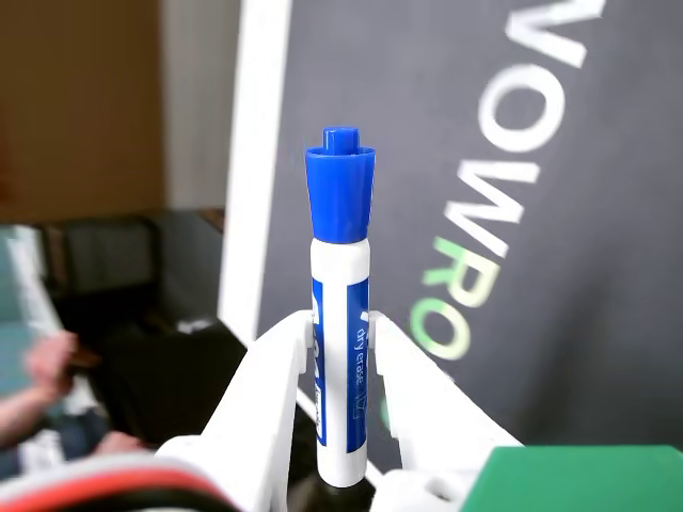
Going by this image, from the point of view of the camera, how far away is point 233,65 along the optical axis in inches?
21.79

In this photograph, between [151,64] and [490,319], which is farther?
[151,64]

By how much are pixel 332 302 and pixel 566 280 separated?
132 mm

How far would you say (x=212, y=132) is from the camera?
0.592 meters

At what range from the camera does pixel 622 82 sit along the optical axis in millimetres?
157

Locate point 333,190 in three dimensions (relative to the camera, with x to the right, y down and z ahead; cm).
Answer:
(-0.2, -2.0, 10.2)

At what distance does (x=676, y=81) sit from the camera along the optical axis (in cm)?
14.6

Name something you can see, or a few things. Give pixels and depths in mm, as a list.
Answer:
- blue marker [342, 321]: 120 mm

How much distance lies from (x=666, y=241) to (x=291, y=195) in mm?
257

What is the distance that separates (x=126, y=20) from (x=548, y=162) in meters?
0.507

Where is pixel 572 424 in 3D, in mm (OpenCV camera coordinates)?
(123, 86, 195)

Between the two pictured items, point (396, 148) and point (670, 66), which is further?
point (396, 148)

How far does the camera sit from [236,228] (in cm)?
41.4

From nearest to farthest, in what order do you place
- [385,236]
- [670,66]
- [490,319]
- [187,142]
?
1. [670,66]
2. [490,319]
3. [385,236]
4. [187,142]

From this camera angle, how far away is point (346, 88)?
26.8 cm

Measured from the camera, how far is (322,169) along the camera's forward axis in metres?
0.100

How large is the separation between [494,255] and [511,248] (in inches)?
0.40

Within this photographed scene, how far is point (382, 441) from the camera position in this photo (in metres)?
0.298
